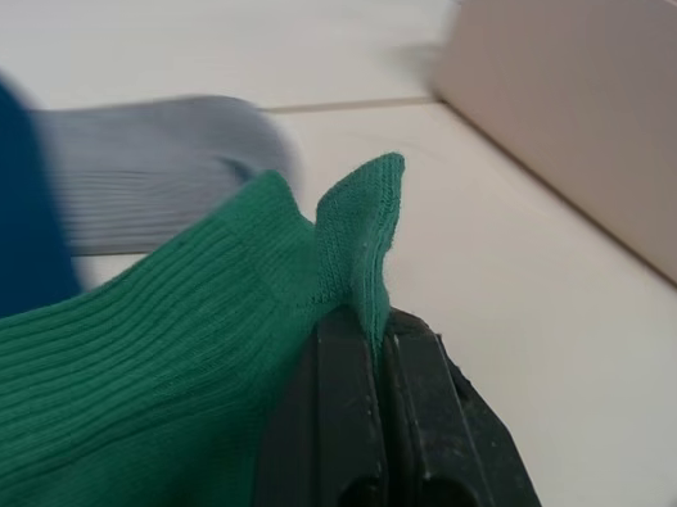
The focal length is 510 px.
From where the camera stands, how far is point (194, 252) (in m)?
0.106

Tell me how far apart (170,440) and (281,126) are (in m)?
0.205

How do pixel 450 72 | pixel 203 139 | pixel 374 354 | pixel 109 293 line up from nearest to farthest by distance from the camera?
pixel 374 354 → pixel 109 293 → pixel 203 139 → pixel 450 72

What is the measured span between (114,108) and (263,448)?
0.217 meters

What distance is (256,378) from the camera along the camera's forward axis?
9.9 cm

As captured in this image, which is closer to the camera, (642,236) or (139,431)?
(139,431)

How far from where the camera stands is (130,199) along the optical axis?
0.631 ft

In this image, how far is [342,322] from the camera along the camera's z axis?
0.256 ft

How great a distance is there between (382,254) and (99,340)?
55 millimetres

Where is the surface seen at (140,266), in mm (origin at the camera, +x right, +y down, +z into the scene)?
(-41, 3, 103)

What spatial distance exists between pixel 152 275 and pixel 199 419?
31 mm

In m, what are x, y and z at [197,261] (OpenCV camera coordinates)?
(-0.030, 0.002, 0.106)

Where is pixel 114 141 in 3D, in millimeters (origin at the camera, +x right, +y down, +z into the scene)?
(-96, -48, 214)

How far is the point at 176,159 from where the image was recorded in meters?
0.213

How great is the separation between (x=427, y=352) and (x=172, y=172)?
16.4cm

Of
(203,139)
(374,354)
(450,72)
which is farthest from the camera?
(450,72)

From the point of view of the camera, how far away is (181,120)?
0.233 metres

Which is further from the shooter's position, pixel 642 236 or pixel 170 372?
pixel 642 236

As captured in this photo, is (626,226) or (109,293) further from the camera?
(626,226)

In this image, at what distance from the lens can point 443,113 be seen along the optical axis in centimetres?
32.9

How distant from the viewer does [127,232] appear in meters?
0.181

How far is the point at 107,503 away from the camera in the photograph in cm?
8.2
